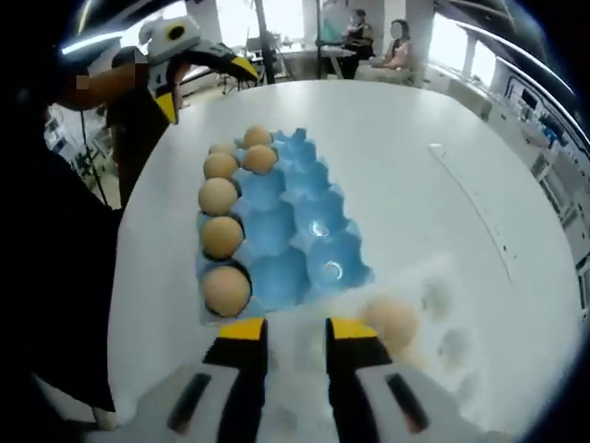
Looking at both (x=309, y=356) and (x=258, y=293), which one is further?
(x=258, y=293)

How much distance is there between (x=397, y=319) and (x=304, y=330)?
0.207ft

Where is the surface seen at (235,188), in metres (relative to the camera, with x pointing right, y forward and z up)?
(-0.060, 0.190, 0.033)

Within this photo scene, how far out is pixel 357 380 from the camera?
0.047 metres

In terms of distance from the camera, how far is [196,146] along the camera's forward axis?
33.0cm

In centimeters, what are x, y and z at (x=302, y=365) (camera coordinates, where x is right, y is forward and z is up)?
(0.5, 10.6, -9.6)

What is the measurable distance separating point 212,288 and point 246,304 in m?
0.027

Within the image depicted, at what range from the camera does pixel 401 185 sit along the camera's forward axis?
0.233 metres

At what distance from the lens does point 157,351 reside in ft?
0.429

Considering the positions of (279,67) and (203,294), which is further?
(279,67)

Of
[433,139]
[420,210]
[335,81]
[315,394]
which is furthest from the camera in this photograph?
[335,81]

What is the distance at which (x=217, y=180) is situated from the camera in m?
0.180

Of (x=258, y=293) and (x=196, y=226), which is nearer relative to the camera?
(x=258, y=293)

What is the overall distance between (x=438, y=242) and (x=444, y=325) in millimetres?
104

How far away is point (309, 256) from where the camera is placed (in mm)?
153

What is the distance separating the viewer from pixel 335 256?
0.161m

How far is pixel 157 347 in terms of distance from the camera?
13.3 cm

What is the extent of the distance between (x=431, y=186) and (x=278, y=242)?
0.754 ft

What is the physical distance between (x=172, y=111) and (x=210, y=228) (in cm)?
14.9

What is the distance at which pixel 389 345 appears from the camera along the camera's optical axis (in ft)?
0.317

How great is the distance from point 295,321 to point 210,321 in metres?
0.066

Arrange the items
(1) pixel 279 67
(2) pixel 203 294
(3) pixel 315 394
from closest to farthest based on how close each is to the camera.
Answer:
1. (3) pixel 315 394
2. (2) pixel 203 294
3. (1) pixel 279 67

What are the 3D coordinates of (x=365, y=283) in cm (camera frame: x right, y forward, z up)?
(5.3, 13.5, -4.7)
